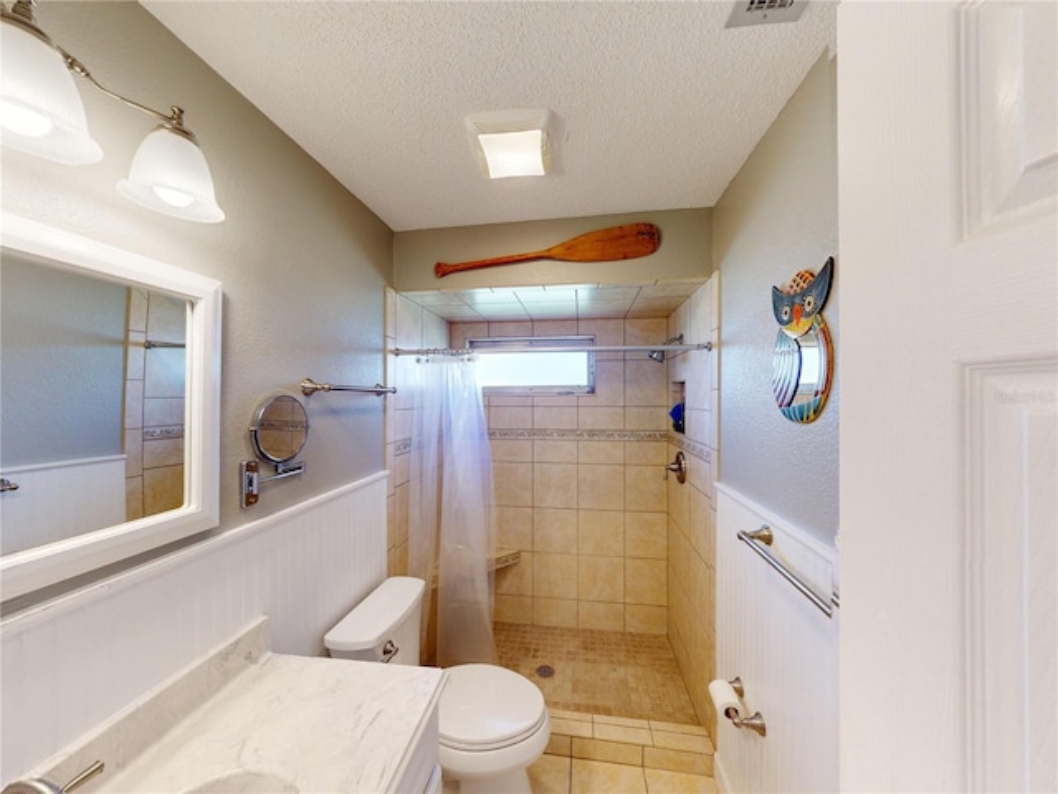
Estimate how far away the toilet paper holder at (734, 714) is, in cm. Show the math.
Edge pixels: (729, 680), (762, 736)
Real span ≈ 19.5 cm
Span in pixels = √((762 - 729)² + (736 - 680)²) = 65 px
Focal length ≈ 370 px
Distance = focal length · real span / span in pixels = 370 · 19.5 / 65 = 111.0 cm
